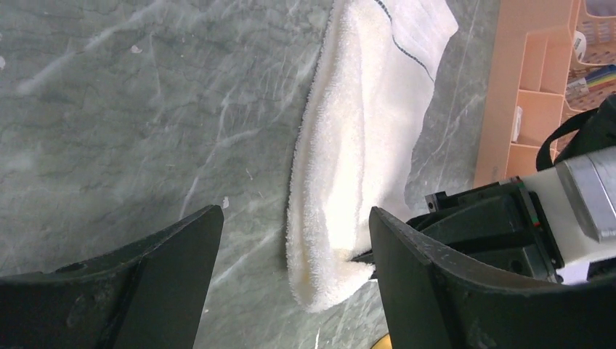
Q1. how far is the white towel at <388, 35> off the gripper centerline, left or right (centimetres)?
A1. right: 7.1 cm

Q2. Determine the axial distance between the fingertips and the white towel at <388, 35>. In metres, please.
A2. 0.172 m

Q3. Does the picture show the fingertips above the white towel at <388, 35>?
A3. no

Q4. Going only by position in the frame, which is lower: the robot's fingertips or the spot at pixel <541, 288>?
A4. the spot at pixel <541, 288>

